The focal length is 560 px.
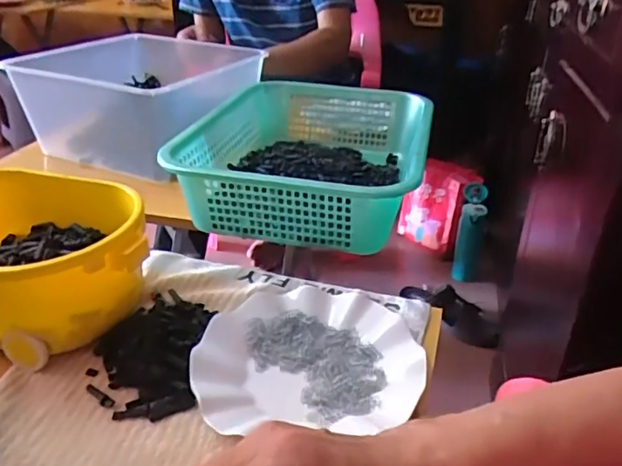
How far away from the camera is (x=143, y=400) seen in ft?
1.42

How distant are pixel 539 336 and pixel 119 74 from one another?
1075mm

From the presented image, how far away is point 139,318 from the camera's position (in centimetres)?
50.8

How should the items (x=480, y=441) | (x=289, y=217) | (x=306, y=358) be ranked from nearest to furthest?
(x=480, y=441)
(x=306, y=358)
(x=289, y=217)

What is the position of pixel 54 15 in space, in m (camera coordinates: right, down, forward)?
(-1.159, -0.984, 2.530)

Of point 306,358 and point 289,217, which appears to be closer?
point 306,358

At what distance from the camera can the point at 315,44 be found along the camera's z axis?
131.2 centimetres

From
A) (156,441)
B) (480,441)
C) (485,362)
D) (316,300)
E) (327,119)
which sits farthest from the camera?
(485,362)

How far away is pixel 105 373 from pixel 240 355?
11.0cm

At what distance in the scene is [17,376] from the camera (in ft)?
1.50

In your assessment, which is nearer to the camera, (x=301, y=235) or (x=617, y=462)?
(x=617, y=462)

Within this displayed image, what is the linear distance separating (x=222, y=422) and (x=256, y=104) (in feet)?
1.91

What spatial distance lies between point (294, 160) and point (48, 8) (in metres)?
2.16

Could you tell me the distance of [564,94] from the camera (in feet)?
3.54

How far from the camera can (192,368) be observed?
1.450 feet

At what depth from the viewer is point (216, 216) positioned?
642 mm

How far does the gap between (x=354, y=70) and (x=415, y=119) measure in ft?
2.13

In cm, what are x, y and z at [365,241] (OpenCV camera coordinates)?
(6.1, 0.9, 62.4)

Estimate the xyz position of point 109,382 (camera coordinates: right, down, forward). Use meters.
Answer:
(-0.162, 0.120, 0.451)

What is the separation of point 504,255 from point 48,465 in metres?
1.33

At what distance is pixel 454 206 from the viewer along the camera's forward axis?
1.53m

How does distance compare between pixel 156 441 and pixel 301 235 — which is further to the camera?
pixel 301 235

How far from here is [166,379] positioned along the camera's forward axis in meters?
0.45
